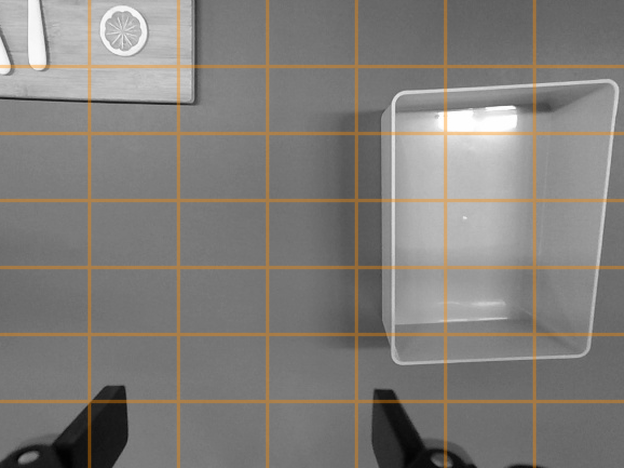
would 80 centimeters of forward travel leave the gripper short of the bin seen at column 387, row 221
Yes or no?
No.
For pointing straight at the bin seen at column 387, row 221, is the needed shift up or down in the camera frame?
Up.
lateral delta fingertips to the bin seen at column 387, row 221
Right by 14.5 centimeters.
